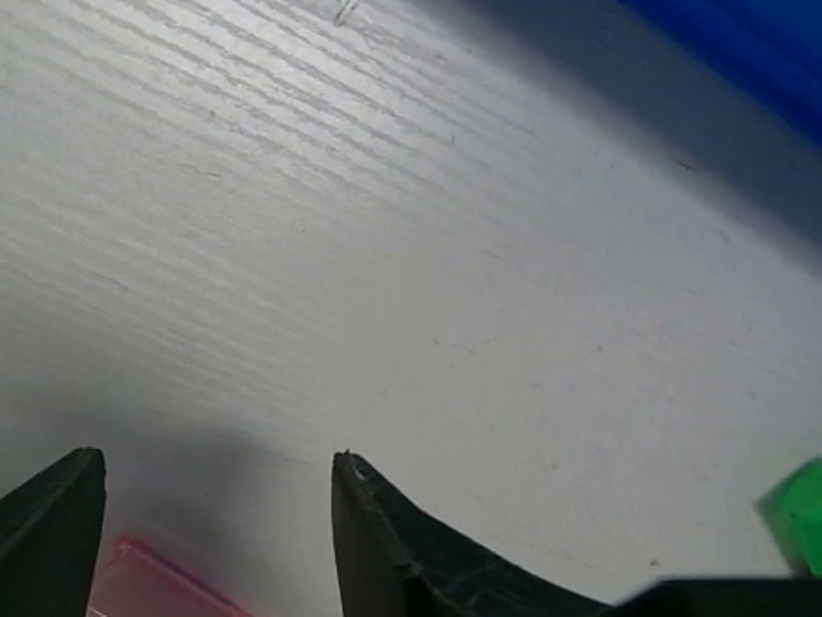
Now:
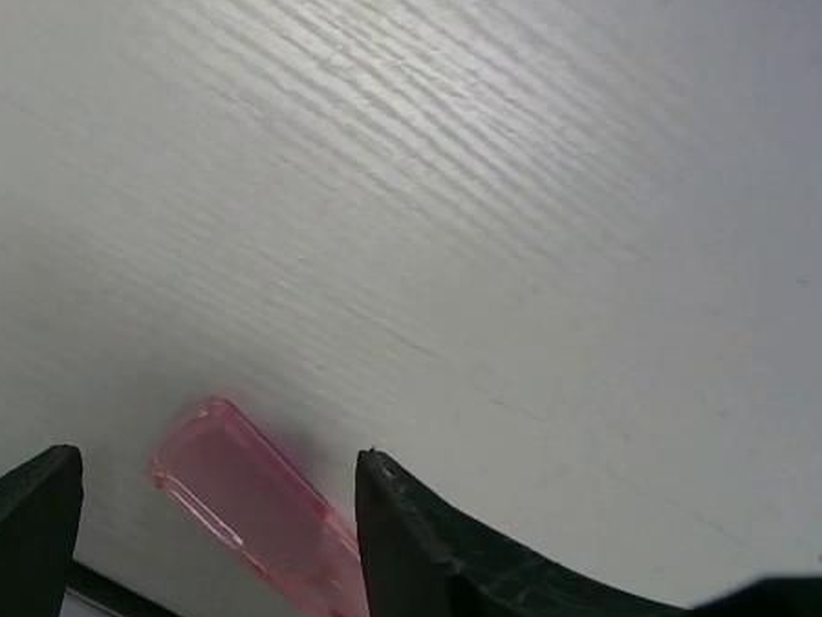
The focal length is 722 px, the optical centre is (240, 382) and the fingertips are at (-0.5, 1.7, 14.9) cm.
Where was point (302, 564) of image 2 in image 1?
out of view
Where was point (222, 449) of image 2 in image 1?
[134, 585]
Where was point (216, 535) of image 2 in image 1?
out of view
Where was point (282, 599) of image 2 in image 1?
out of view
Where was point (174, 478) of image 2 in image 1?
[98, 612]
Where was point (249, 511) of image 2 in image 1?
out of view
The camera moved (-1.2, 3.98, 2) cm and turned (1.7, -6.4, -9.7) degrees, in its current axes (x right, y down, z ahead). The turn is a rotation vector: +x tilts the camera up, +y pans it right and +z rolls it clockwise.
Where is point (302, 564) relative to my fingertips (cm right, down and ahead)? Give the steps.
In image 1: out of view, so can't triangulate
Depth by eye ≈ 17.5 cm
Right of the camera = (x - centre x) · depth / focal length = (302 - 240) · 17.5 / 722 = 1.5 cm
Down from the camera = (y - centre y) · depth / focal length = (564 - 382) · 17.5 / 722 = 4.4 cm
Offset = (right, down, depth) - fingertips = (1.5, 4.4, 17.5) - (-0.5, 1.7, 14.9) = (2.0, 2.7, 2.6) cm
Is that point where the fingertips would close? no
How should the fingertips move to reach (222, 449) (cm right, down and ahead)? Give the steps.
In image 1: (134, 585)
Lens distortion: small
Corrected for the turn = (134, 585) rotated by (-1.7, 6.4, 9.7) degrees = (180, 592)
Shift in y = 592 - 449 = 143 px
Pixels from centre = 592 - 382 = 210 px
Depth = (focal length · move down - pixels from centre · move ahead) / shift = (722 · 3.98 - 210 · 2) / 143 = (2873.56 - 420) / 143 = 2453.56 / 143 = 17.2 cm
Right of the camera = (x - centre x) · depth / focal length = (222 - 240) · 17.2 / 722 = -0.4 cm
Down from the camera = (y - centre y) · depth / focal length = (449 - 382) · 17.2 / 722 = 1.6 cm
Offset = (right, down, depth) - fingertips = (-0.4, 1.6, 17.2) - (-0.5, 1.7, 14.9) = (0.1, -0.1, 2.3) cm
Is that point where the fingertips would close? maybe
